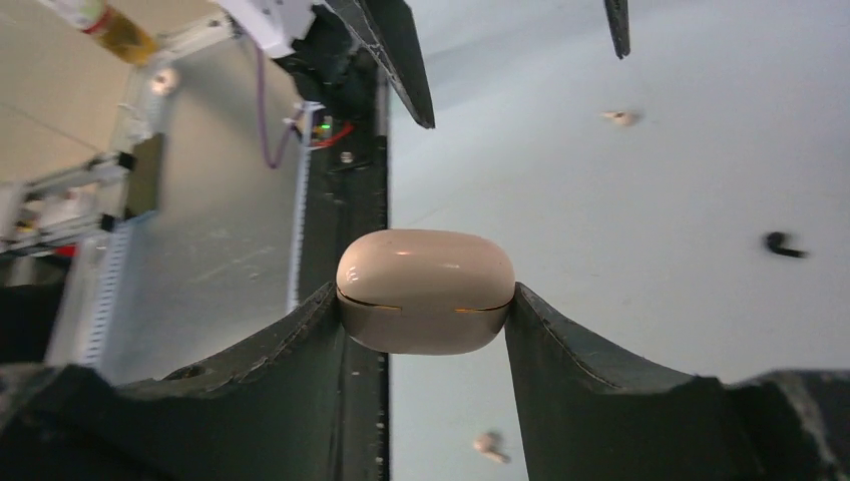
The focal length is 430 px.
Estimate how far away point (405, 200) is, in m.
0.525
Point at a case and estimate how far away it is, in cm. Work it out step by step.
Position in the image: (425, 269)
Edge pixels: (336, 289), (514, 295)
Size in pixels = sqrt((514 - 336)**2 + (295 - 289)**2) = 178 px
Physical size ~ 5.2 cm
Distance from the camera = focal length * physical size / size in pixels = 430 * 5.2 / 178 = 12.6 cm
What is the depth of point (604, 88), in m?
0.478
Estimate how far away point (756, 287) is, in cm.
36.4
